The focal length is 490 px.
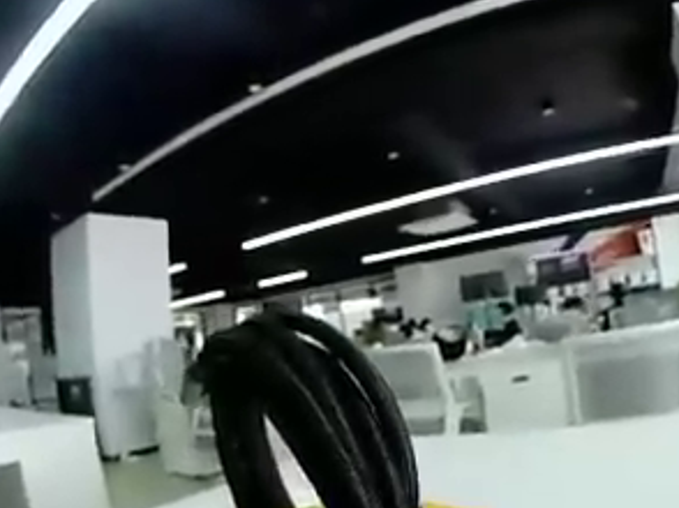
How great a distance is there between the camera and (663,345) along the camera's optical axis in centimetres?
117.5

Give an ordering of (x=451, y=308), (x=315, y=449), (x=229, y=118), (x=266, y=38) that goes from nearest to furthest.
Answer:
1. (x=315, y=449)
2. (x=266, y=38)
3. (x=229, y=118)
4. (x=451, y=308)

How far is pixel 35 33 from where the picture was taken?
1.924 meters

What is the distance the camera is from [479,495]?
584 millimetres

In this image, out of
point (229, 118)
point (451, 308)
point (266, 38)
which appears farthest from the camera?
point (451, 308)

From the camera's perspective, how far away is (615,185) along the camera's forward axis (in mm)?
4315

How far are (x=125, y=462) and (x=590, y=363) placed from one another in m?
4.059

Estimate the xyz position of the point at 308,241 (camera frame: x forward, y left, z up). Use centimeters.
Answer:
(484.5, 31.1, 12.8)

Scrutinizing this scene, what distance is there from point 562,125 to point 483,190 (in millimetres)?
1141

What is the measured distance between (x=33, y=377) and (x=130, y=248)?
2.054 metres

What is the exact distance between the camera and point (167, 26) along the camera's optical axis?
2.489 metres

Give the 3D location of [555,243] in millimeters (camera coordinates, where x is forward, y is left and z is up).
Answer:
(4467, -2114, 129)

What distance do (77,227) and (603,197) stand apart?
5186 millimetres

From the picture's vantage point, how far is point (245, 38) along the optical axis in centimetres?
268.2

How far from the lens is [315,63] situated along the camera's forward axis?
295.3cm

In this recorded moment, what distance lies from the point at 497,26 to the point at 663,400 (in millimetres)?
2363

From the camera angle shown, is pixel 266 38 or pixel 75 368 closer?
pixel 266 38

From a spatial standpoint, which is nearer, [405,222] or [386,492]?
[386,492]

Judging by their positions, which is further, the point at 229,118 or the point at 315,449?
the point at 229,118

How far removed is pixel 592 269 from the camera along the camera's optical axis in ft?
13.701

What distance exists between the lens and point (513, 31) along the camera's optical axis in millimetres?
2674

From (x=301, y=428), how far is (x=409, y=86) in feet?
11.402

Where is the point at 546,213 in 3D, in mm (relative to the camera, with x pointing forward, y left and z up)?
(4637, -2088, 440)
